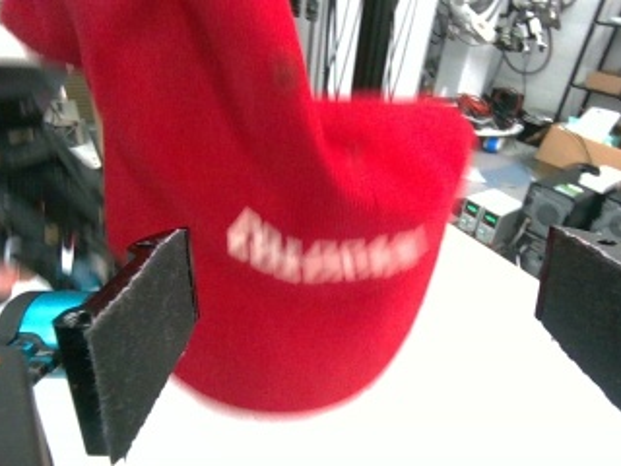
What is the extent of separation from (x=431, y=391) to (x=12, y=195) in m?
0.31

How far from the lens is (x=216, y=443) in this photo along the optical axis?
0.28 meters

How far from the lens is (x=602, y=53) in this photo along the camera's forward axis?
2.76 meters

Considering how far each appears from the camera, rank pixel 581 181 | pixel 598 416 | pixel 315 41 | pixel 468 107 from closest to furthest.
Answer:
pixel 598 416
pixel 581 181
pixel 315 41
pixel 468 107

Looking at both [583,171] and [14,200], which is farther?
[583,171]

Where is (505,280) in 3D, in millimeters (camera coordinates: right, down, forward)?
(222, 54, 473)

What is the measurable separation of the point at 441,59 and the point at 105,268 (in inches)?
125.58

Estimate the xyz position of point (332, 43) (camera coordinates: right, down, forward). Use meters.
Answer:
(0.076, -0.633, 1.404)

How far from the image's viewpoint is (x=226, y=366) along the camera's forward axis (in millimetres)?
172

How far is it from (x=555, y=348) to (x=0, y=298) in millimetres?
435

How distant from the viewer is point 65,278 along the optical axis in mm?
177

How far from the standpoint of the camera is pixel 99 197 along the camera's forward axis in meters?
0.21

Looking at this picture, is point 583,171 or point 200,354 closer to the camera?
point 200,354

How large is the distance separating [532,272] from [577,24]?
7.007 feet

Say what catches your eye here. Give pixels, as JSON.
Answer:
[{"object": "cap", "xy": [299, 222]}]

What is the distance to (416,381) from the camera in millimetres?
340

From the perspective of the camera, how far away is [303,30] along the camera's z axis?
6.914 ft

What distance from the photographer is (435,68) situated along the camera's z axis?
2.98 meters
